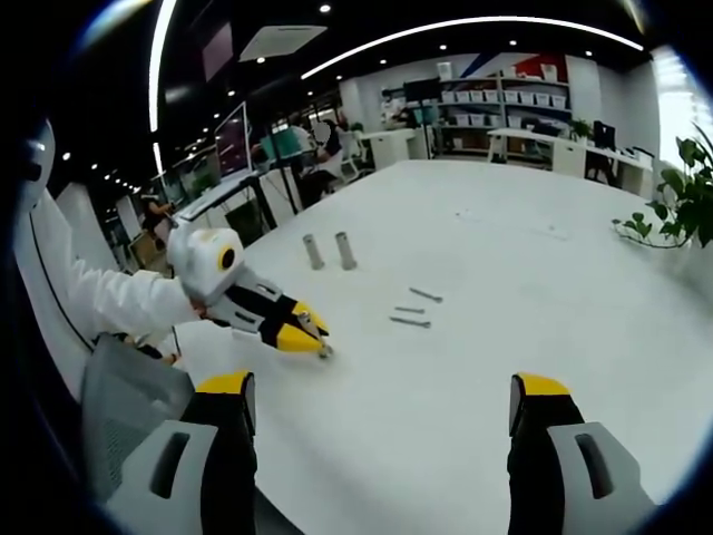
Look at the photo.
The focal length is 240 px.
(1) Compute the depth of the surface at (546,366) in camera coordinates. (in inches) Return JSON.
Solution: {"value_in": 7.4}
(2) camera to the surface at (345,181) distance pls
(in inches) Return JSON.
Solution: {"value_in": 98.5}
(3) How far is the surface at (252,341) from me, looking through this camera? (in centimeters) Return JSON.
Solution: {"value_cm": 31.2}
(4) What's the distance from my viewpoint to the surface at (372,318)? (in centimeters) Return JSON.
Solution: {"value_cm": 30.8}
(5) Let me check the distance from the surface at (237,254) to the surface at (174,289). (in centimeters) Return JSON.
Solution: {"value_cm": 10.2}
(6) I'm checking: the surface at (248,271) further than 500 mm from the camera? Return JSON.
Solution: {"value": false}
